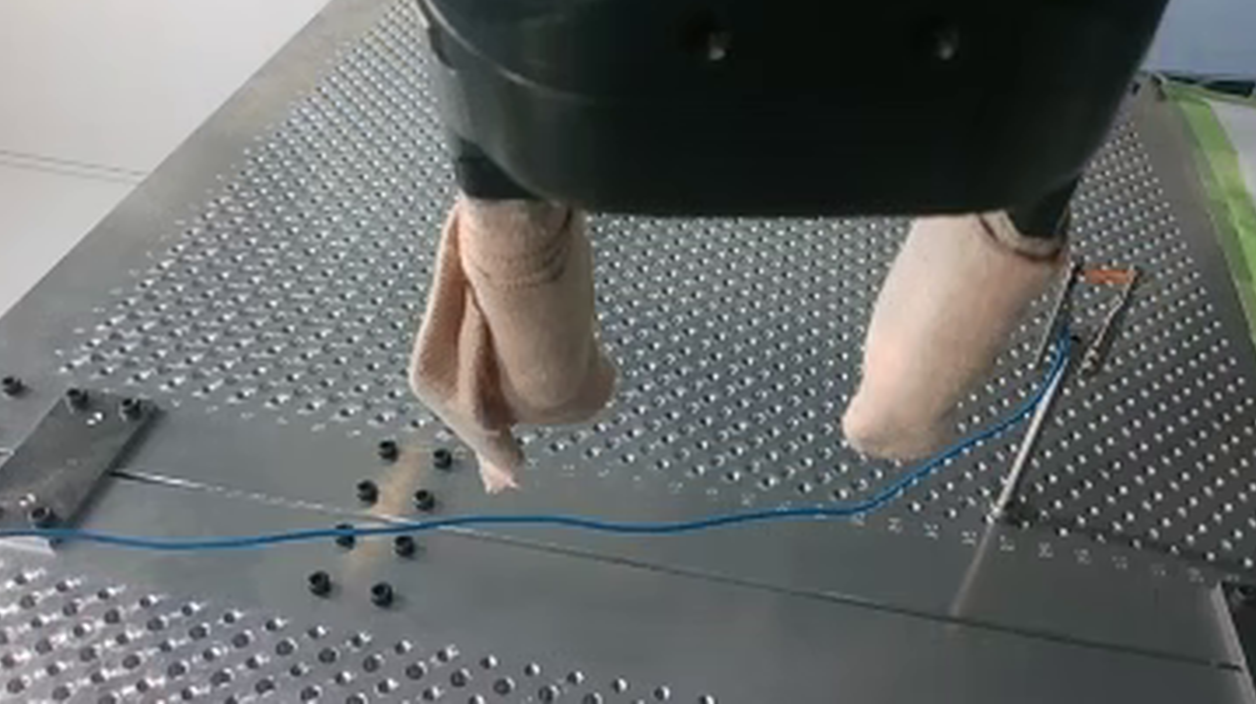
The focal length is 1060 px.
**How long is the flat plate, as best you can tell?**
3.6 inches

